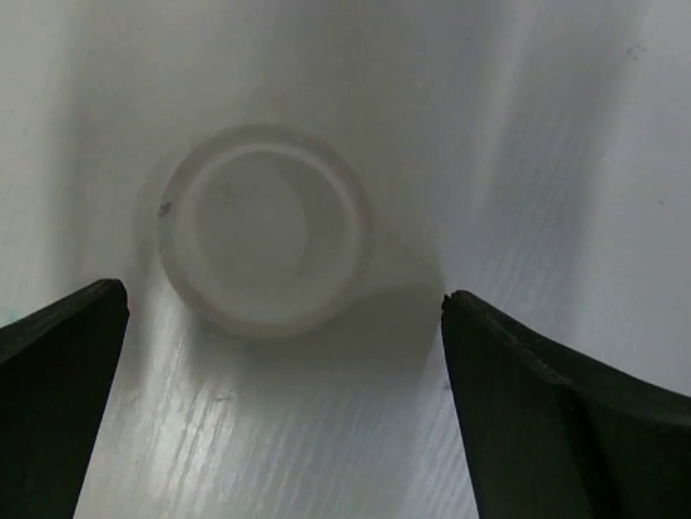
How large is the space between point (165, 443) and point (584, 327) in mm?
120

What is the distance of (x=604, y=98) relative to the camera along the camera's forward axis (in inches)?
6.04

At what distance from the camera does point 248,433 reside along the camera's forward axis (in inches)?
6.41

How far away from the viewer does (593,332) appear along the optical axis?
16.6cm

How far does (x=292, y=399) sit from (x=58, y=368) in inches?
2.71

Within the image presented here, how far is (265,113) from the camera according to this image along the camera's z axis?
5.76 inches

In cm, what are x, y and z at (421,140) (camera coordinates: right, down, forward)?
(1.9, -3.1, 15.1)

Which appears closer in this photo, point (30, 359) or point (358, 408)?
point (30, 359)

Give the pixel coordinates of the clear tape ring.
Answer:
(265,229)

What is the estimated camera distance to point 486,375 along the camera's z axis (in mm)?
117

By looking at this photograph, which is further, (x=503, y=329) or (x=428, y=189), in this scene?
(x=428, y=189)

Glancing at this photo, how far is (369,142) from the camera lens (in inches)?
5.91

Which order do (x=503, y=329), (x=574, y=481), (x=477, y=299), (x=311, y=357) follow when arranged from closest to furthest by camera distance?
(x=574, y=481)
(x=503, y=329)
(x=477, y=299)
(x=311, y=357)

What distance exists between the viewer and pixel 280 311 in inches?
6.16

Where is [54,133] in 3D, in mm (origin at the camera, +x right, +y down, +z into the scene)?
(-74, -32, 143)

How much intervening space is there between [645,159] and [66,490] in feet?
0.522

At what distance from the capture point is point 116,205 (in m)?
0.148
